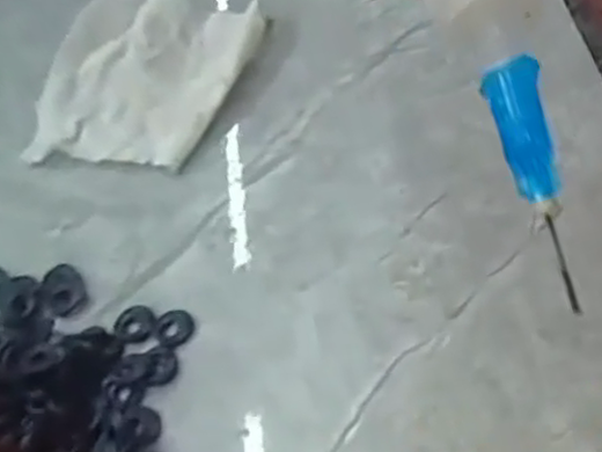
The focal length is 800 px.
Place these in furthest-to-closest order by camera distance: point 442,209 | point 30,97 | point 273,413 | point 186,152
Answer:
1. point 30,97
2. point 186,152
3. point 442,209
4. point 273,413

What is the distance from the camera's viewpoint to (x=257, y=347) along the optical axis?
0.581 feet

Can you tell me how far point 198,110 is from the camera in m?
0.22

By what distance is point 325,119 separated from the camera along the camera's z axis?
217mm

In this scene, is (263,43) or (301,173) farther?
(263,43)

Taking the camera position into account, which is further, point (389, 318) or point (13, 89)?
point (13, 89)

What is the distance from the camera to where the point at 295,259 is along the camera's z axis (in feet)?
0.62

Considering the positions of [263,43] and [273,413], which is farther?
[263,43]

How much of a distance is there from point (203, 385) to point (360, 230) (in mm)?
52

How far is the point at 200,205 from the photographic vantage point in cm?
20.4

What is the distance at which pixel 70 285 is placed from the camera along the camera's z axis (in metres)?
0.19

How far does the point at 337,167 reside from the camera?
20.7 cm

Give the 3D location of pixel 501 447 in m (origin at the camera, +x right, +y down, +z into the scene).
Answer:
(0.039, 0.043, 0.154)

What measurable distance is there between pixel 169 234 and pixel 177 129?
0.110 feet

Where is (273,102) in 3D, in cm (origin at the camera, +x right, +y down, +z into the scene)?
(-0.7, -3.4, 22.2)

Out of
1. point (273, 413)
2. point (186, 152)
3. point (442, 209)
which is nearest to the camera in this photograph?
point (273, 413)

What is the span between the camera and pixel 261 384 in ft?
0.56

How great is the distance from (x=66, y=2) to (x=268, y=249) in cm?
12.7

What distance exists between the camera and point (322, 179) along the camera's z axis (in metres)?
0.20

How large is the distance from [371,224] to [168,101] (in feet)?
0.23

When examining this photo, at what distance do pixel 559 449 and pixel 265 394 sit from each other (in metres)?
0.06

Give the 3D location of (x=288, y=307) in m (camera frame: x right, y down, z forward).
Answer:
(-0.003, 0.019, 0.182)

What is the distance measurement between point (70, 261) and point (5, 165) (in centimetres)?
4.2
